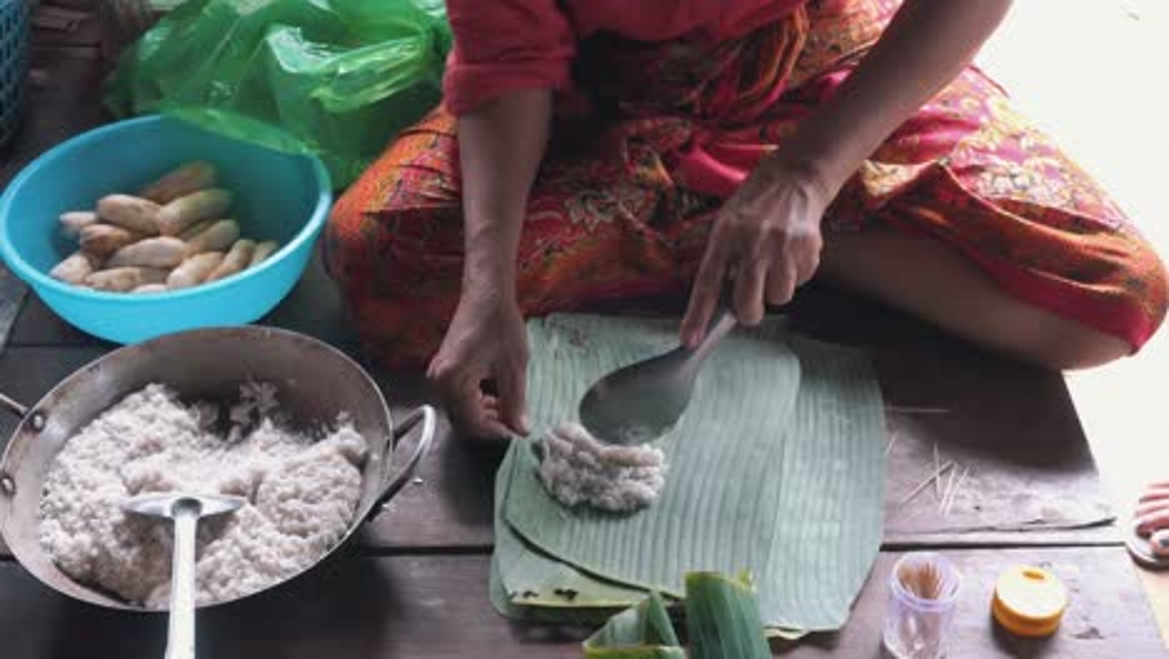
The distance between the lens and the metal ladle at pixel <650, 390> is 1.44 m.
